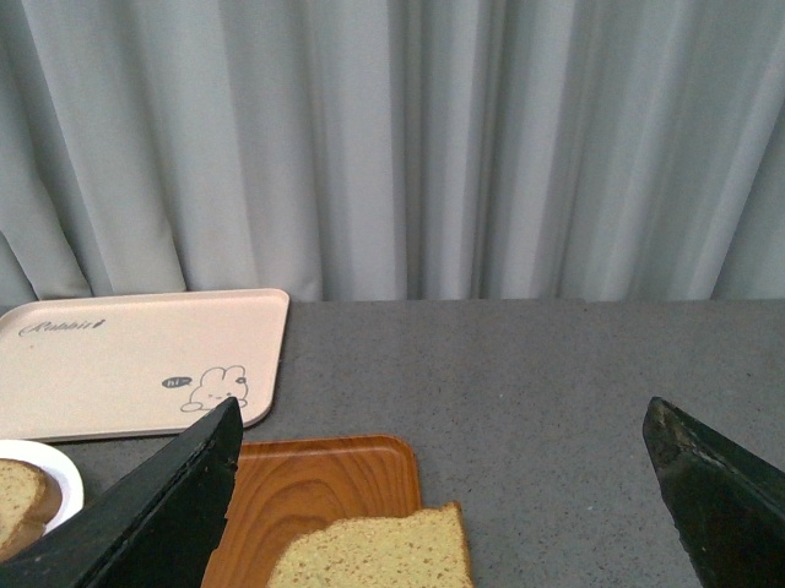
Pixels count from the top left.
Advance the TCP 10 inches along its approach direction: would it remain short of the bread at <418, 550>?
no
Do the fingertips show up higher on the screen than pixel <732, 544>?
yes
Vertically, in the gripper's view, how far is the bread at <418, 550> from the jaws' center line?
down by 10.1 inches
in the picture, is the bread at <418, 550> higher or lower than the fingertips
lower
